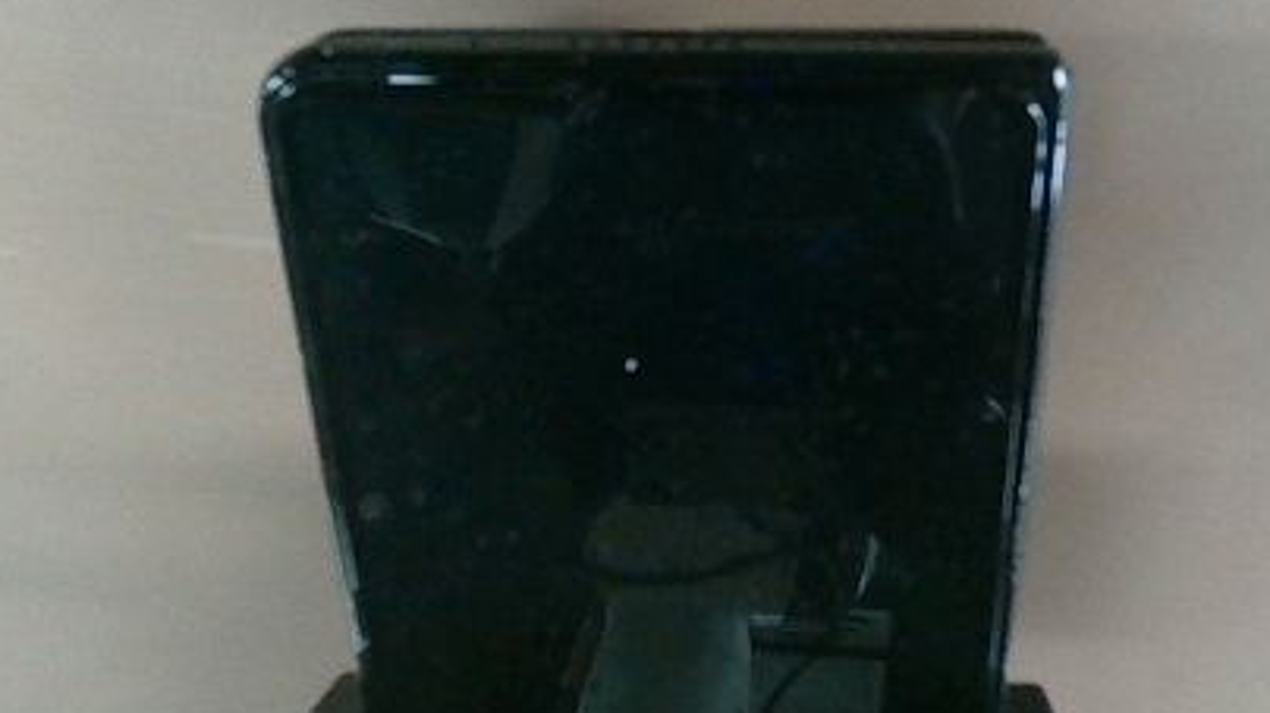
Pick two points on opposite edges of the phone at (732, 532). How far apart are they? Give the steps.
Actual size ≈ 7.0 cm
Endpoints: (337, 532), (1016, 532)
Size in pixels = 1016 - 337 = 679 px
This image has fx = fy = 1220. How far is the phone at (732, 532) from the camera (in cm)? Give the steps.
Distance from the camera = focal length · actual size / size in pixels = 1220 · 7.0 / 679 = 12.6 cm
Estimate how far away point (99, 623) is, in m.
0.190
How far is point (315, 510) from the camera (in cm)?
18.1
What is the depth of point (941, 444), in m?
0.118
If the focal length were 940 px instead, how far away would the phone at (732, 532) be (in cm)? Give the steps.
Distance from the camera = focal length · actual size / size in pixels = 940 · 7.0 / 679 = 9.7 cm
